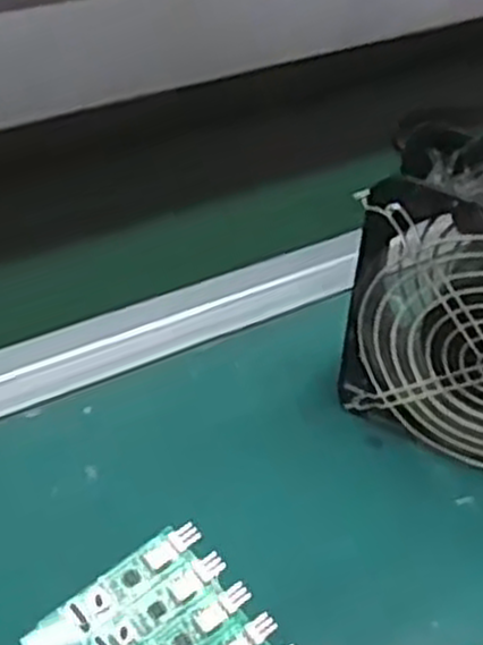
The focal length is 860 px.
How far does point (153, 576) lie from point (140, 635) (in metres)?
0.021

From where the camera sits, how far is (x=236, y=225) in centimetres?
112.6

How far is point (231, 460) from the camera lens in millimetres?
437

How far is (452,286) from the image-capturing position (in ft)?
1.218

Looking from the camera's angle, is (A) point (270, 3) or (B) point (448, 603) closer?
(B) point (448, 603)

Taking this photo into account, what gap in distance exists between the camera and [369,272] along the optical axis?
0.393 meters

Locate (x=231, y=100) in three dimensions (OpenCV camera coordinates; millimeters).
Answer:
(-9, -262, 1075)

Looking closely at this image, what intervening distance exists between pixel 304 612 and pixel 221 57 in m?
0.539

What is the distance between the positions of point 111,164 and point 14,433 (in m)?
0.668

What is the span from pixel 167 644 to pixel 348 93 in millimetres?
876

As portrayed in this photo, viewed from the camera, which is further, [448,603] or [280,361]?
[280,361]

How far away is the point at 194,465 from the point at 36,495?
0.257 feet

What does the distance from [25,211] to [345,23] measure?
451mm

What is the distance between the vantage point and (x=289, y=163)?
3.603 feet

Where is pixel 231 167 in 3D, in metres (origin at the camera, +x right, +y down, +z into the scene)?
(-0.010, -0.190, 1.103)

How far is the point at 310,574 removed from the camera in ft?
1.289

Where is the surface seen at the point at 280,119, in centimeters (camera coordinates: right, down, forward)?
(4.9, -24.2, 107.9)

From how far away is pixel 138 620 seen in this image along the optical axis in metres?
0.285

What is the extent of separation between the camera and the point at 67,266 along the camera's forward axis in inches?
42.33

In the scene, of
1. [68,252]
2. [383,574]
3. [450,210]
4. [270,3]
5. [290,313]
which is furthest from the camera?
[68,252]

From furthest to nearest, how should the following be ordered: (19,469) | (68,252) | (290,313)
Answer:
1. (68,252)
2. (290,313)
3. (19,469)

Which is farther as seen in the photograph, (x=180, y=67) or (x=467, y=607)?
(x=180, y=67)

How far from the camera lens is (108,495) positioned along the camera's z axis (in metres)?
0.426
